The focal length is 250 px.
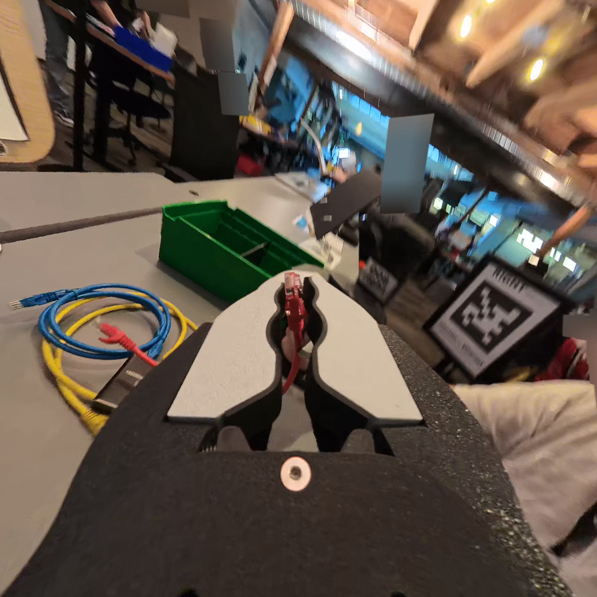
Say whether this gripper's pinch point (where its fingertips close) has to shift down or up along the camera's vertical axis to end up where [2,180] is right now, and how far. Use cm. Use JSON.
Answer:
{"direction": "up", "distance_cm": 19.0}

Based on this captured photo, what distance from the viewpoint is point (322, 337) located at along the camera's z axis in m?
0.09

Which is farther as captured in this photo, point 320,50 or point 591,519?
point 320,50

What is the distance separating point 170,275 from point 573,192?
6.96 metres

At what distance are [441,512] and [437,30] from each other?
6206 millimetres

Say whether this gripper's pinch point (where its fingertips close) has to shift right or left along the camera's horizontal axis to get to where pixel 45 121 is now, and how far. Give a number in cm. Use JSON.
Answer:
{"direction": "left", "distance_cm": 29.7}

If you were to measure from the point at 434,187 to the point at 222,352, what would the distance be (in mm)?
3999

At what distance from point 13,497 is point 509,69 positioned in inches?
240.79

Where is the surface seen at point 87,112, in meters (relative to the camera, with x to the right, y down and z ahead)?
(-2.213, -1.959, 2.632)

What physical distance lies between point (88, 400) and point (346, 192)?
952 mm

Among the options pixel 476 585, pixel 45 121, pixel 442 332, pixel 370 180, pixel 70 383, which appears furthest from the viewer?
pixel 370 180

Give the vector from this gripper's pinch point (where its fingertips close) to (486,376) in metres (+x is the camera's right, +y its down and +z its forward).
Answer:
(0.510, 0.220, 0.535)

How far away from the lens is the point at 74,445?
0.22 m

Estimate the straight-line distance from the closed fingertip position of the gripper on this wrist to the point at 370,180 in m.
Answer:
0.88

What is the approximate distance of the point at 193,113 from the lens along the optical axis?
4.023 ft

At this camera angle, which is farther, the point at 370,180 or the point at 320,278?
the point at 370,180

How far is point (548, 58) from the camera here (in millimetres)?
3306

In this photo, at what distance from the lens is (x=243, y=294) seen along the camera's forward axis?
1.453 feet

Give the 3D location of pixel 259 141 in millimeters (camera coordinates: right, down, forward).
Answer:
(-703, -2815, 4477)

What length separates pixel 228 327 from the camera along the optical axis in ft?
0.30

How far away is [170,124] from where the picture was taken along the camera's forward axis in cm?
449.1

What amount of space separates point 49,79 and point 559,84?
632.8 centimetres

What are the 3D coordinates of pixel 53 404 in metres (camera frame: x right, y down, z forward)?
(-0.227, 0.099, 0.232)

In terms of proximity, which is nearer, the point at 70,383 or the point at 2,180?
the point at 70,383

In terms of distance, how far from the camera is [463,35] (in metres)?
3.80

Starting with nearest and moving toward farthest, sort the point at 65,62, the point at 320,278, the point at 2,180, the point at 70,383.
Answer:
1. the point at 320,278
2. the point at 70,383
3. the point at 2,180
4. the point at 65,62

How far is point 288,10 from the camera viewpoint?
4746 millimetres
